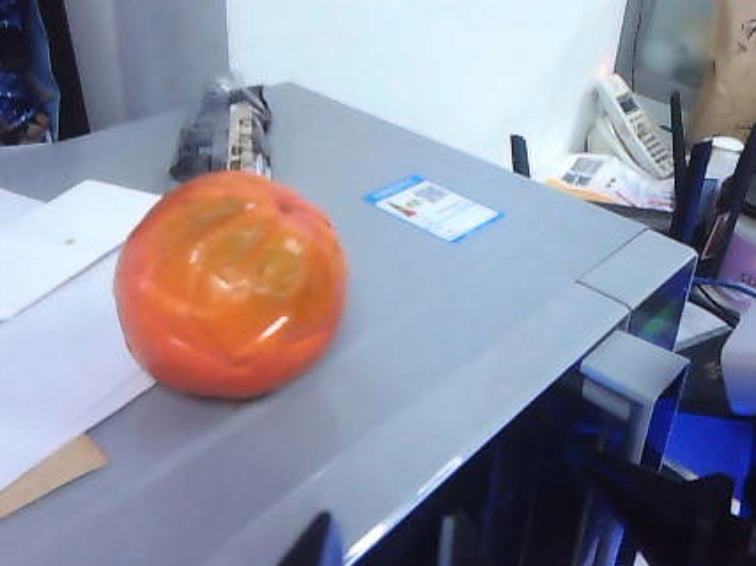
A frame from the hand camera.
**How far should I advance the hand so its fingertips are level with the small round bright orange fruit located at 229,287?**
141 millimeters.

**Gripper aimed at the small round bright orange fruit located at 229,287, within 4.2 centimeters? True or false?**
False.

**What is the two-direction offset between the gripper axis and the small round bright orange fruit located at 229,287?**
67 millimeters to the left; 64 millimeters down.

